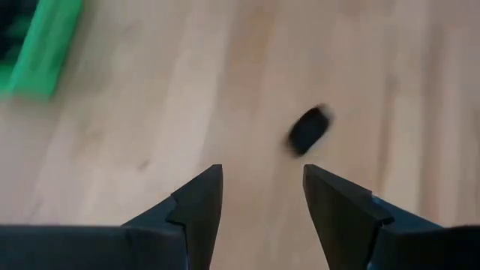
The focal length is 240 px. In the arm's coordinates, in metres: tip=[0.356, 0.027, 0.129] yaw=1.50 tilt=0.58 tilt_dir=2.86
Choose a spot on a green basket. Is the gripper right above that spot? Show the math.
Green basket: at (28, 76)
Where the gripper would land: (235, 185)
Gap right in the image ≈ -0.164 m
Gap up in the image ≈ 0.082 m
Image right, in the arm's axes = (cos(yaw), sin(yaw)) = (cos(1.50), sin(1.50)) = (0.071, 0.997)
Image up, in the arm's axes = (-sin(yaw), cos(yaw)) = (-0.997, 0.071)
Move = gap right × image right + gap up × image up = -0.164 × (0.071, 0.997) + 0.082 × (-0.997, 0.071) = (-0.093, -0.158) m
New position = tip + move = (0.356, 0.027) + (-0.093, -0.158) = (0.263, -0.131) m
Distance to move = √((-0.093)² + (-0.158)²) = 0.183 m
Lined up (within 0.02 m)? 0.183 ≥ 0.02, so no
